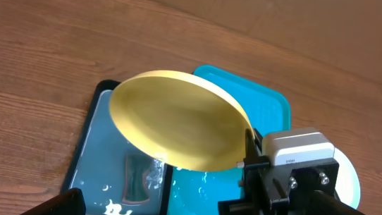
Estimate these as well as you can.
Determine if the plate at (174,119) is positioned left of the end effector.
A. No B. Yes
B.
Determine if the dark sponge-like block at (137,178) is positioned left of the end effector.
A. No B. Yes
B.
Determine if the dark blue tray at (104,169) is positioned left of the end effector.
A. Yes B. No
A.
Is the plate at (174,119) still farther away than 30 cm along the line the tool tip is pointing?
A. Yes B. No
B.
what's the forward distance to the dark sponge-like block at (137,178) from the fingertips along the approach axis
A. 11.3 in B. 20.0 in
A.
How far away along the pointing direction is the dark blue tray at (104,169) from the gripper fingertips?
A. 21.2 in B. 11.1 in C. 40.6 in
B.
